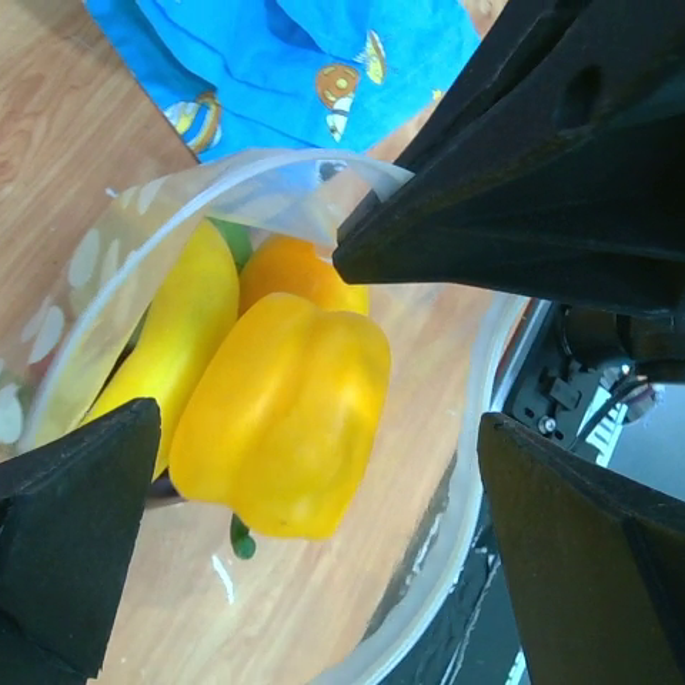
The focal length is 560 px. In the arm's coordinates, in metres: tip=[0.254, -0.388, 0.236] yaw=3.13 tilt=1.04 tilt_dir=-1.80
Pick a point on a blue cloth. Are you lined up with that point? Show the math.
Blue cloth: pixel (244, 74)
Where the gripper would land, going straight down: (285, 416)
Gap right in the picture: about 0.017 m, ignoring height (the point only appears left of the landing spot because of the viewpoint)
Gap up in the picture: about 0.233 m
Picture right, in the arm's axes = (cos(yaw), sin(yaw)) = (cos(3.13), sin(3.13)) = (-1.000, 0.012)
Picture up, in the arm's axes = (-sin(yaw), cos(yaw)) = (-0.012, -1.000)
Move = gap right * picture right + gap up * picture up = 0.017 * (-1.000, 0.012) + 0.233 * (-0.012, -1.000) = (-0.020, -0.233) m
New position = tip + move = (0.254, -0.388) + (-0.020, -0.233) = (0.234, -0.621) m
Length of the move = sqrt((-0.020)^2 + (-0.233)^2) = 0.234 m
Lined up (within 0.02 m)? 0.234 >= 0.02, so no
